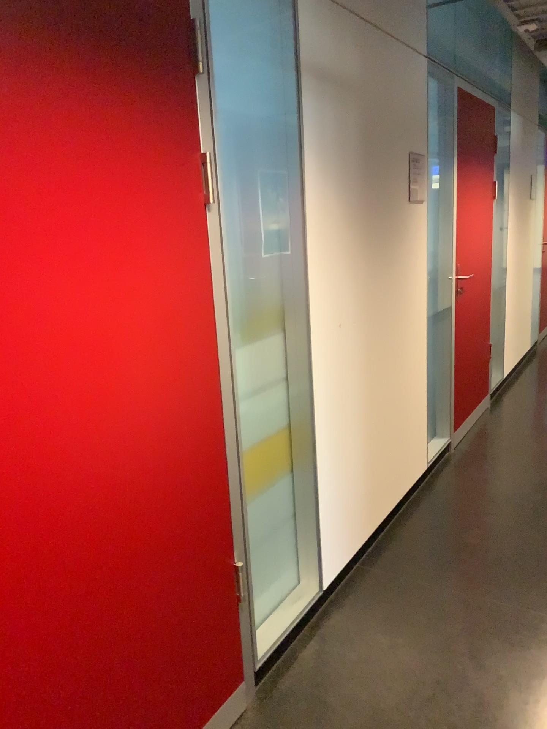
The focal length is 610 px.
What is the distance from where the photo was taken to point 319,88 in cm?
201

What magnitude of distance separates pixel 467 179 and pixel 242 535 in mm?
2741

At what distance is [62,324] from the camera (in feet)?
3.89

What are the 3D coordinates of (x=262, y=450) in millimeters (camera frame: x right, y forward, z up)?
(-35, 2096, -324)

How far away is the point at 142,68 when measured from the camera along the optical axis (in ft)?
4.32

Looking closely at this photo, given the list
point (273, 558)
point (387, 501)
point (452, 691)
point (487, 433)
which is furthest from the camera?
point (487, 433)

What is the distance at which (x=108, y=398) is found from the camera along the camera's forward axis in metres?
1.31

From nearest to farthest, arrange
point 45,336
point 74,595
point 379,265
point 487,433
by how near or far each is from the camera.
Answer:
point 45,336
point 74,595
point 379,265
point 487,433

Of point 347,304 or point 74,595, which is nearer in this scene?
point 74,595

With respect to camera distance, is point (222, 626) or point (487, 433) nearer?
point (222, 626)

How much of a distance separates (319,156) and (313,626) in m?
1.67

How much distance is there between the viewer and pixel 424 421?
10.6 feet

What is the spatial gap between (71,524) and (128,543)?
0.62 ft

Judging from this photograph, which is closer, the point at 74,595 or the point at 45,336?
the point at 45,336

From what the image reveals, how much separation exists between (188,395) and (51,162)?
0.64 m

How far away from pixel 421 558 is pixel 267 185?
1.68 m

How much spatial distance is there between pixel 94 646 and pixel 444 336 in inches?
102

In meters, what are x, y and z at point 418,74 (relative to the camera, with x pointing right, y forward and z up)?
(0.68, 2.80, 1.30)

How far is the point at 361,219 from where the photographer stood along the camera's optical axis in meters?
2.35

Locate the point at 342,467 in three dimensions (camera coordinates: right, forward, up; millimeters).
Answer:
(268, 2328, -425)

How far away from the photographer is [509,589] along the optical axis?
233cm

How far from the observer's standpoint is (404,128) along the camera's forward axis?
2.69 metres

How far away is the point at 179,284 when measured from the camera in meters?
1.48
